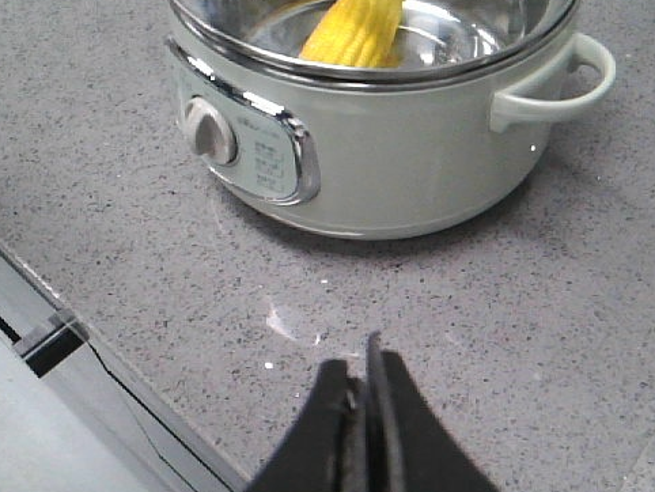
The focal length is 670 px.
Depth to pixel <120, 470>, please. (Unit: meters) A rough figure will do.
1.07

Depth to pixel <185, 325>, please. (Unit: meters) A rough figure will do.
0.39

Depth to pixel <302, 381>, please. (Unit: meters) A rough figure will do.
0.37

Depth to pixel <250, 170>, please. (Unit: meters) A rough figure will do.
0.37

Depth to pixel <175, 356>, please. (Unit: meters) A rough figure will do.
0.38

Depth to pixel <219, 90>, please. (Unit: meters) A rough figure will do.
0.34

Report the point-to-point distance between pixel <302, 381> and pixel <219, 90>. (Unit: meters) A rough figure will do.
0.16

